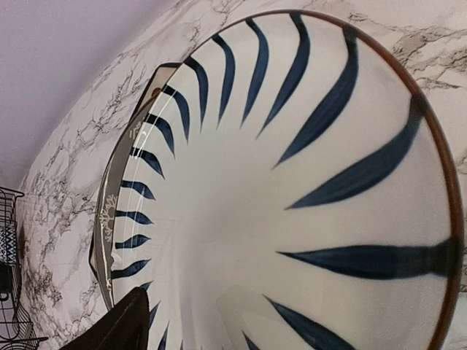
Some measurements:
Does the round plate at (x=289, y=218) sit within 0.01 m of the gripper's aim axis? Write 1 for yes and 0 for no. 0
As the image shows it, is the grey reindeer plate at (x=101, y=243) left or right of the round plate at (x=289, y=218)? left
